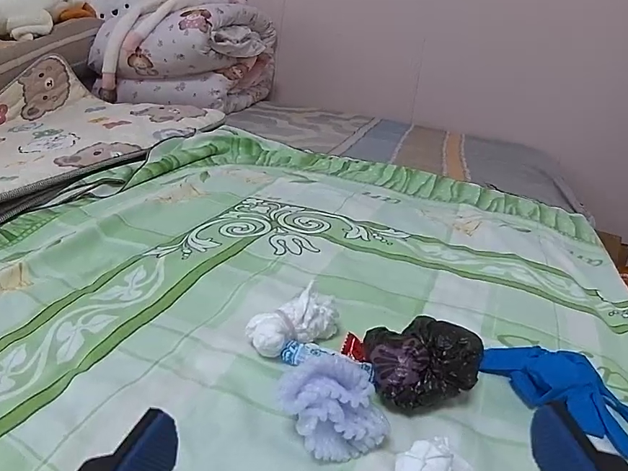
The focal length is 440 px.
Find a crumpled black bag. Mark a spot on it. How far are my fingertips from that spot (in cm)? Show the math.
Where the fingertips would meet: pixel (352, 402), depth ≈ 13.1 cm
Crumpled black bag: pixel (425, 361), depth ≈ 30.8 cm
Ahead = object depth - fingertip depth = 30.8 - 13.1 = 17.7 cm
Right of the fingertips ≈ 5.1 cm
Down from the fingertips ≈ 1.8 cm
Distance = √(ahead² + right² + down²) = √(17.7² + 5.1² + 1.8²) = 18.5 cm
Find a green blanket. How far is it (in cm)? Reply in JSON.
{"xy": [64, 301], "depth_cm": 37.4}
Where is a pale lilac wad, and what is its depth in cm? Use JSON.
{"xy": [330, 405], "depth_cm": 25.5}
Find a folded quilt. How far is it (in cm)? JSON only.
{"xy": [187, 47], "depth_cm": 117.5}
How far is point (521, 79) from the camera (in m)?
1.45
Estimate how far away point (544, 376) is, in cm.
32.9
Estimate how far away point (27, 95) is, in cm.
104.9
